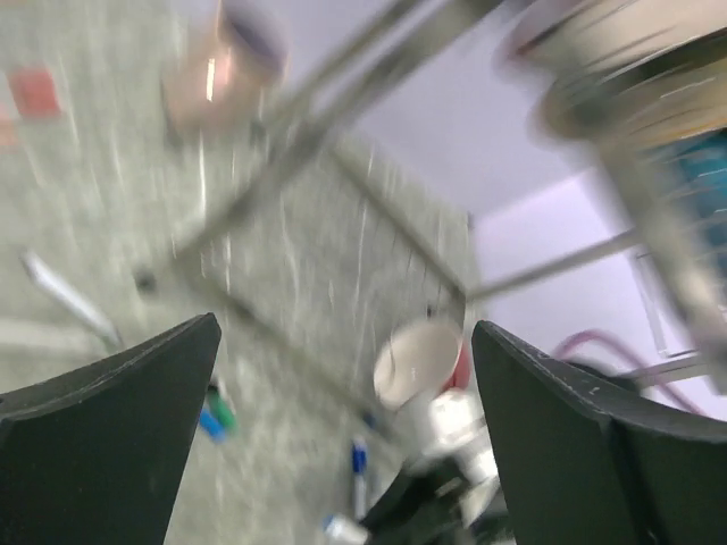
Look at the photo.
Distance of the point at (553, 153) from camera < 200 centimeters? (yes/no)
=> Yes
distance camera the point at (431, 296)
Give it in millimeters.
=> Approximately 753 millimeters.
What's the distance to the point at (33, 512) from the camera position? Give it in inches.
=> I'd estimate 2.7 inches.
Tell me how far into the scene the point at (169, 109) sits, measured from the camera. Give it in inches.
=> That's 18.4 inches.
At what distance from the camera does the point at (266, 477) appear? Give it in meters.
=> Approximately 0.410 meters.
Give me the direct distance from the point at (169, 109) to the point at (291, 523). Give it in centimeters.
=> I'd say 43.3 centimeters.
